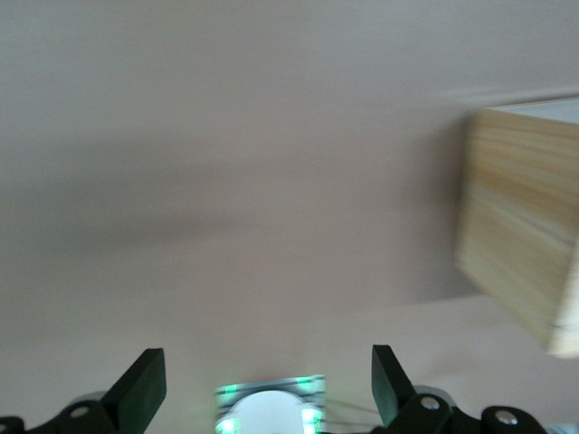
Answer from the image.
How far does the point at (122, 197) lie from the point of view of this shot, in inches?
18.7in

Looking at this photo, is the point at (495, 365) or the point at (339, 244) farther from where the picture was taken?
The point at (495, 365)

Camera distance of the point at (551, 86), in inches?
18.9in

Which lies at the greater depth: the point at (388, 110) or the point at (441, 262)?
The point at (441, 262)

